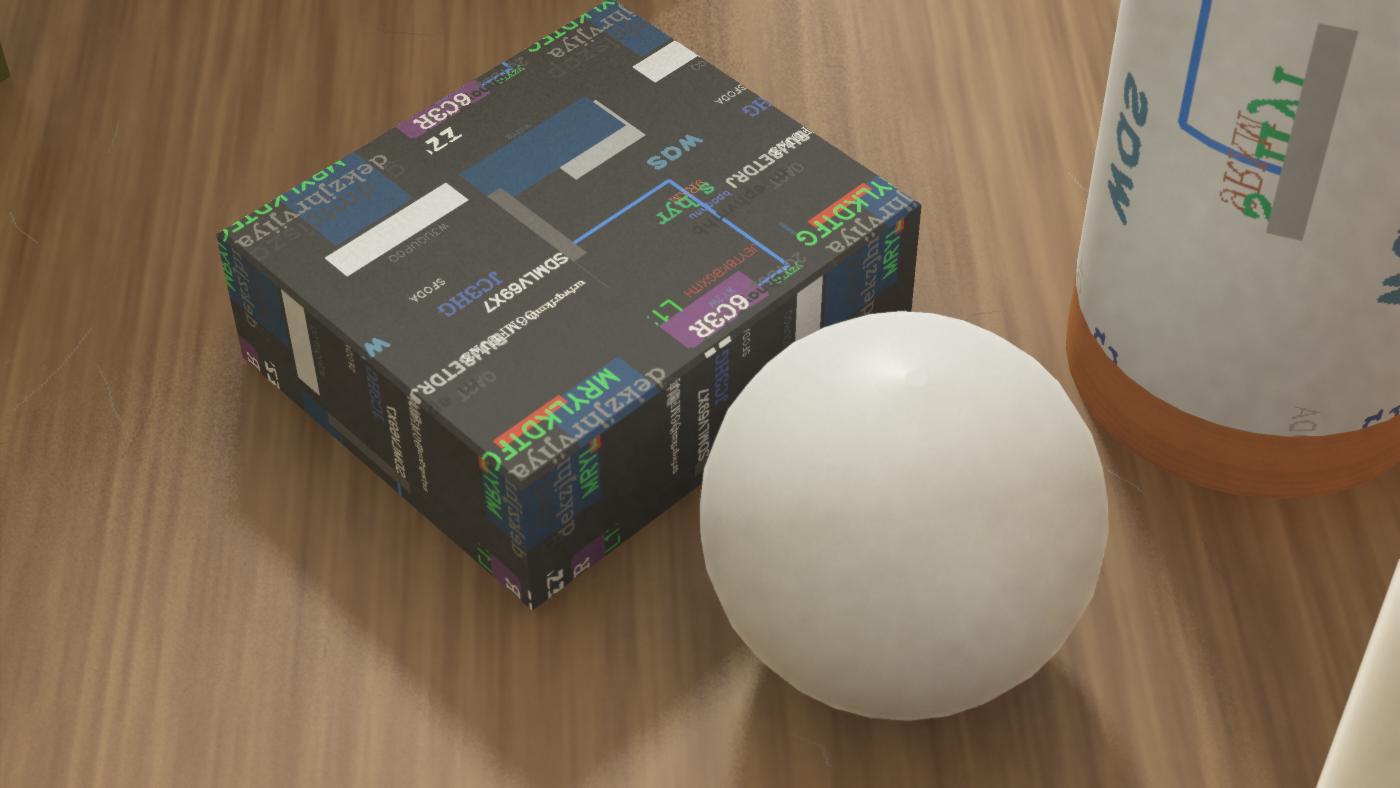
Input: Of the two, the ball at (904, 515) and the box at (561, 288), which one is farther back?
Output: My answer is the box.
Input: Of the two, the spot at pixel (354, 347) and the spot at pixel (977, 179), which one is farther back?
Output: My answer is the spot at pixel (977, 179).
Input: Of the two, the spot at pixel (665, 19) and the spot at pixel (639, 115), which one is farther back?
Output: My answer is the spot at pixel (665, 19).
